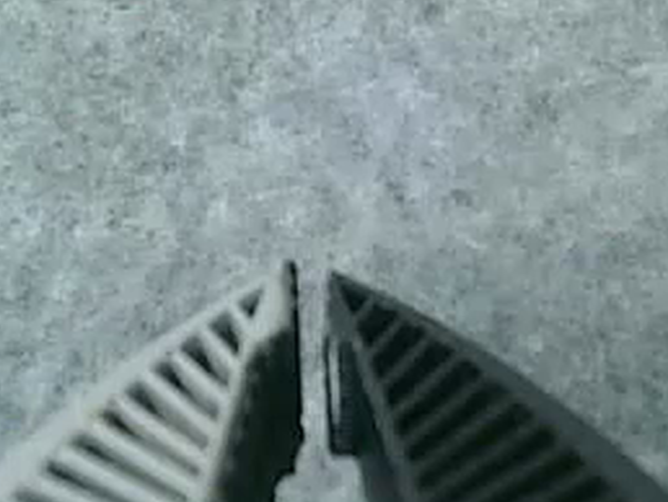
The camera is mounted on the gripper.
> Along the camera's depth axis, how much farther is the spot at (58, 381) than the spot at (594, 454)? (Unit: centimetres)
6.8
> Is the spot at (376, 285) nearer the camera than the spot at (97, 492), or is it the reverse?
spot at (97, 492)
> How far is the spot at (128, 58) from where the picture was taken? (Unit: centimetres)
18.4
